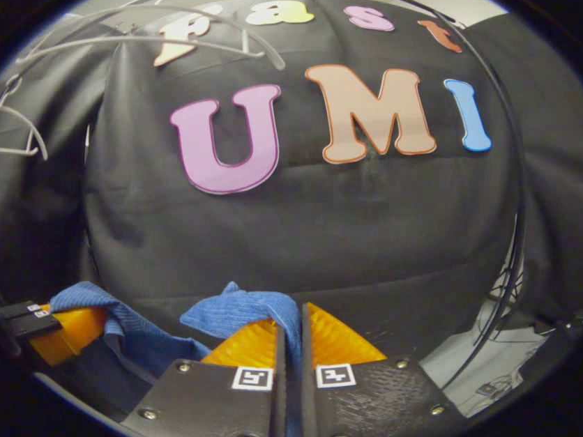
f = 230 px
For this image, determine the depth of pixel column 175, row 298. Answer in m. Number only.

0.479

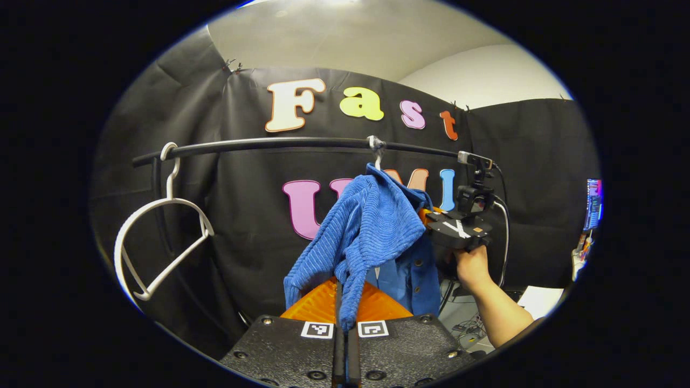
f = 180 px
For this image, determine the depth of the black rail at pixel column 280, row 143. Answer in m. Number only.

0.213

